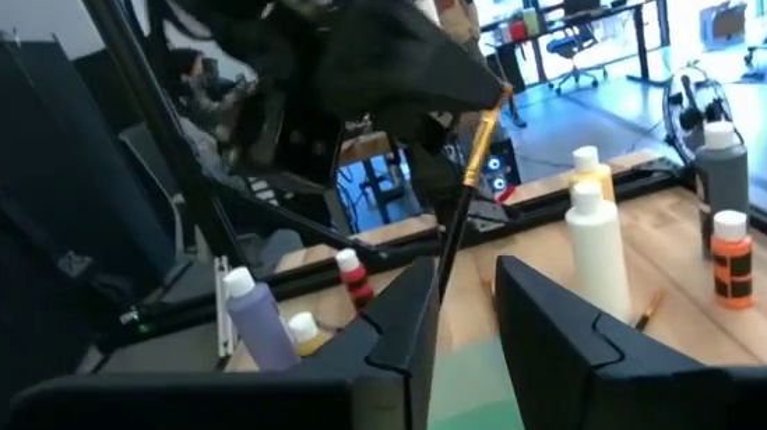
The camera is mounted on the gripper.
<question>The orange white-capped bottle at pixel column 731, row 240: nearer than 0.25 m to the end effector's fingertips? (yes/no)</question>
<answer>no</answer>
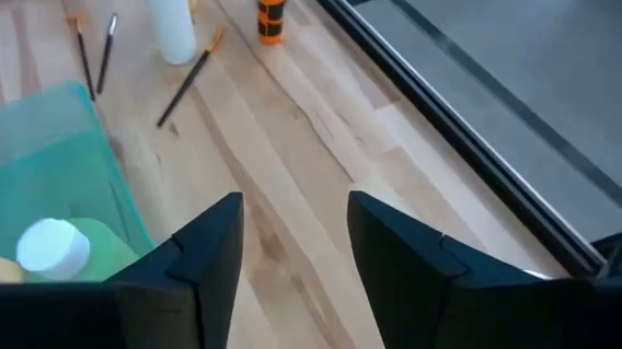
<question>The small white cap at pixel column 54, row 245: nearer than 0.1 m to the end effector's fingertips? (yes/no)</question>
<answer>no</answer>
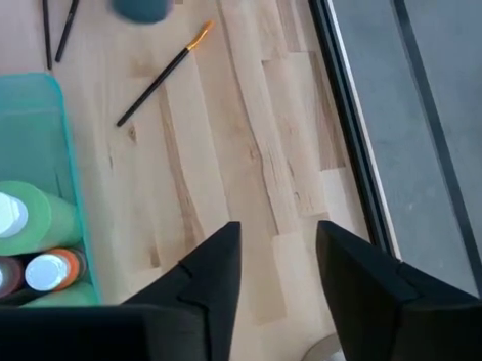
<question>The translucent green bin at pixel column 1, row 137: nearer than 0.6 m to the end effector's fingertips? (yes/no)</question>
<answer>yes</answer>
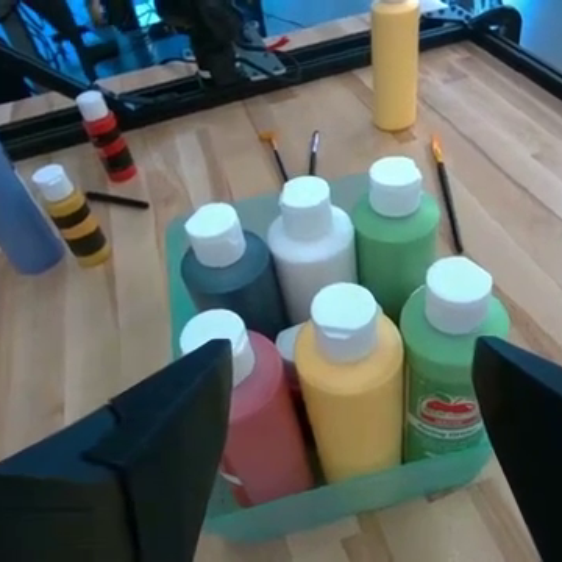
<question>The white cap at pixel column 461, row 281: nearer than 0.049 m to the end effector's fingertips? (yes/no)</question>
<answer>no</answer>
